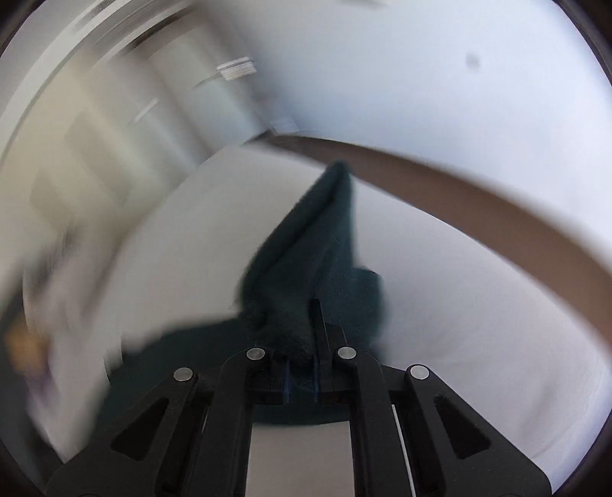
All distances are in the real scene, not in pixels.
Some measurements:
Measure how far pixel (402, 354) and pixel (320, 390) are from each other.

0.139 metres

Give the depth of pixel (320, 390) relative to the camera.

0.066 metres

What's the distance from my viewpoint to pixel (441, 75)?

0.599 metres

Could you check which is nearer to the camera, pixel (206, 231) or pixel (434, 95)?

pixel (206, 231)

Could you check if pixel (422, 112) is closer to the camera than 1.8 metres? Reply YES or NO.

YES

Pick the farther one: pixel (129, 263) or pixel (402, 354).

pixel (129, 263)

Estimate, in the real 3D scene, the distance from pixel (422, 112) to pixel (441, 75).

0.261 metres

